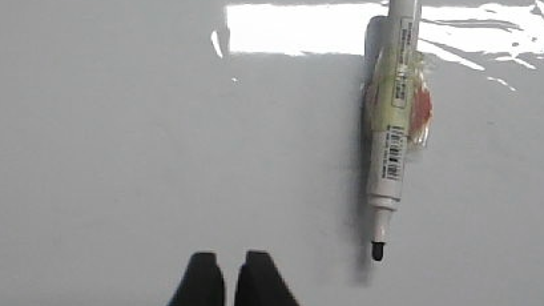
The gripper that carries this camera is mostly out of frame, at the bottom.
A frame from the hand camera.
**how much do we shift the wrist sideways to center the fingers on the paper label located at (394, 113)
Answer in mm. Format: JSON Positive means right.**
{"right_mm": 74}

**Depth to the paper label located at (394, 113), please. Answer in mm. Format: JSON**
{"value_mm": 287}

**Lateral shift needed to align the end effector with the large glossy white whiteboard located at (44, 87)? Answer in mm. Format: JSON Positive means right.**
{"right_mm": -84}

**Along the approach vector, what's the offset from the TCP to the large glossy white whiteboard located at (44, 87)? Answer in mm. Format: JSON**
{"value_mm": 194}

